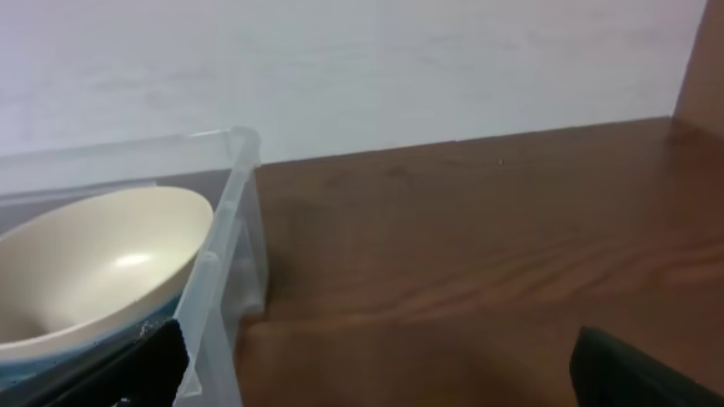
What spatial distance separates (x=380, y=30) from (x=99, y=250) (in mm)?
404

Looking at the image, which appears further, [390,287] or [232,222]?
[390,287]

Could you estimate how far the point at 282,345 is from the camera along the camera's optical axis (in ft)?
1.039

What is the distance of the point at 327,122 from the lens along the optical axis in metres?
0.589

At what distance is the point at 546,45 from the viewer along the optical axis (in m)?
0.564

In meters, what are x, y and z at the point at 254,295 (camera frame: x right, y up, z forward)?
(-0.097, -0.083, 0.366)

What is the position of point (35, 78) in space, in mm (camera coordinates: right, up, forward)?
(-418, 161, 527)

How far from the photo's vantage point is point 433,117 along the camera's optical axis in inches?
23.75

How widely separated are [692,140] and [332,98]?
508 millimetres

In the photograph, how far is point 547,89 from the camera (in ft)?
1.962

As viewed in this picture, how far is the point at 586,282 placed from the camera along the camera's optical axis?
0.339 meters

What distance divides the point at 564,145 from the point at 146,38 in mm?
580

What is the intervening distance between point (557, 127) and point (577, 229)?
285mm

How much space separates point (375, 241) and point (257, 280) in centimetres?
12.4

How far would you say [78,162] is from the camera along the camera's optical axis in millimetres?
359

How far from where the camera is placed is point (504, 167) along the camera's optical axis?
0.536 metres

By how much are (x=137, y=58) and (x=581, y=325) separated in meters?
0.573

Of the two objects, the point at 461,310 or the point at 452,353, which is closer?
the point at 452,353

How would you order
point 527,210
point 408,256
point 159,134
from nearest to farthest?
point 408,256 < point 527,210 < point 159,134

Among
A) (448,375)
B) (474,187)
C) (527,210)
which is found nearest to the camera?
(448,375)

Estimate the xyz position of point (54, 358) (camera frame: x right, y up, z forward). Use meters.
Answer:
(-0.155, -0.078, 0.205)

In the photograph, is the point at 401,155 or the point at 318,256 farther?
the point at 401,155

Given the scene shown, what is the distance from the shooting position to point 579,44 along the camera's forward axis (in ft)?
1.863
